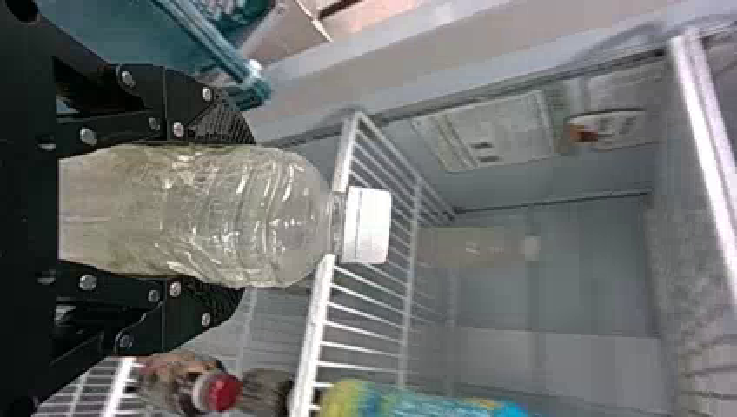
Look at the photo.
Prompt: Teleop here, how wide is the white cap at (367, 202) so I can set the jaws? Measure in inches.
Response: 0.7 in.

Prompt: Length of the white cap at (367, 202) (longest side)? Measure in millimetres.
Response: 28 mm.

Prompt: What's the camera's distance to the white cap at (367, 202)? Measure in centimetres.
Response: 14.9 cm.

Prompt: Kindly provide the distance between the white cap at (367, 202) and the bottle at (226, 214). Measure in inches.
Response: 2.1 in.

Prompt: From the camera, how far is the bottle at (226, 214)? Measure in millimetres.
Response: 130 mm.

